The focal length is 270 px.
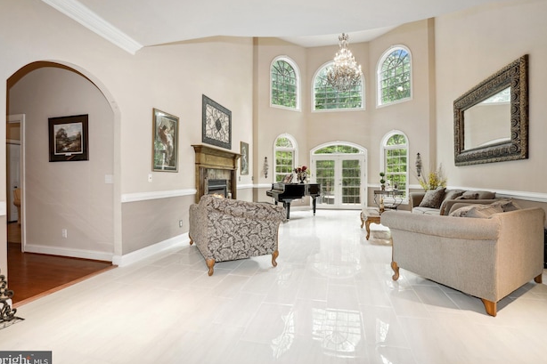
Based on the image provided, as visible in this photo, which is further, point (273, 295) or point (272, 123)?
point (272, 123)

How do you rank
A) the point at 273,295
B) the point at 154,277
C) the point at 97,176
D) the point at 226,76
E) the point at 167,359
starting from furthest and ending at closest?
the point at 226,76, the point at 97,176, the point at 154,277, the point at 273,295, the point at 167,359

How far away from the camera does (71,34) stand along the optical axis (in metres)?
2.76

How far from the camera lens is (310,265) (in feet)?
11.1

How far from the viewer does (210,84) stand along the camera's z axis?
5635 millimetres

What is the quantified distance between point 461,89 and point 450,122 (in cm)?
88

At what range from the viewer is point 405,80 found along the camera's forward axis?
26.2 ft

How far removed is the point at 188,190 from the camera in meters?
4.80

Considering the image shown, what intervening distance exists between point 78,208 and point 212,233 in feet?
6.79

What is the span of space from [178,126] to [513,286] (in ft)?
15.3

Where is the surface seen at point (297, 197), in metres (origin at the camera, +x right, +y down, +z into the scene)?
(0.58, 0.35, 6.36)

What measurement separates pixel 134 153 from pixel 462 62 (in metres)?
6.47

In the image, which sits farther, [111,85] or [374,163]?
[374,163]

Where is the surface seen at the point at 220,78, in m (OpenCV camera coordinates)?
(-1.19, -2.33, 6.09)

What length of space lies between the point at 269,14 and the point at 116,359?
3067mm

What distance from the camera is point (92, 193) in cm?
361

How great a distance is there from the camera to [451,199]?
14.4 ft

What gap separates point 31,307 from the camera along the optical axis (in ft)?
7.58

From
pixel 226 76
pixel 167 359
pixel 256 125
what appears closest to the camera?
pixel 167 359

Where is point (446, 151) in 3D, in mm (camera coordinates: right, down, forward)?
(4246, -744, 6596)

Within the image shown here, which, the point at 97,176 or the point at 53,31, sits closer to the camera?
the point at 53,31

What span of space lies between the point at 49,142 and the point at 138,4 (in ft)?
8.14

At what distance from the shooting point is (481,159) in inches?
187
